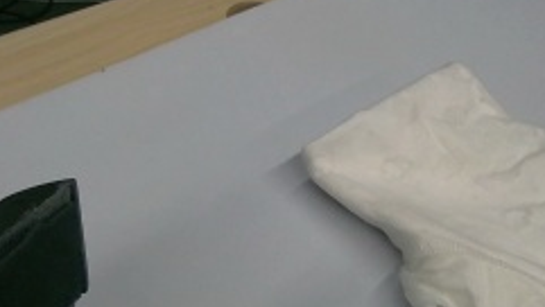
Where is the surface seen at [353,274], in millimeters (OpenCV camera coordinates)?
(38, 56, 227)

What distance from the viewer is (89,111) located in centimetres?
28.1

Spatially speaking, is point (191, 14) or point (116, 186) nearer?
point (116, 186)

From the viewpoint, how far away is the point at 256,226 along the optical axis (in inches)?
9.44

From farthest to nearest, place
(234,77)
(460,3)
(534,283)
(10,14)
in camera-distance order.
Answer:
(10,14), (460,3), (234,77), (534,283)

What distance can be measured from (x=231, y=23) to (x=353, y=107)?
4.50 inches

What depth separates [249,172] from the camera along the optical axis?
10.35 inches

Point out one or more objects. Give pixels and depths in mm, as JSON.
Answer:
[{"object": "cloth", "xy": [489, 199], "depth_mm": 253}]

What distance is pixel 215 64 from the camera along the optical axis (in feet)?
1.061

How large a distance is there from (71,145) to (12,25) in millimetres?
1371

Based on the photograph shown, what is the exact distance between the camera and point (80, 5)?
5.011 feet

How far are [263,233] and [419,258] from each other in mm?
73

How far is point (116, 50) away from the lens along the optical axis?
14.00 inches

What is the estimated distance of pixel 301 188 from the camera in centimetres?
25.9

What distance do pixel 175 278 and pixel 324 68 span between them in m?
0.181

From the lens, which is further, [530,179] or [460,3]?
[460,3]

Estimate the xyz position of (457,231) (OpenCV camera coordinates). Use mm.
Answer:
(86, 36, 225)

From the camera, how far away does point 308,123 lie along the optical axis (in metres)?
0.295
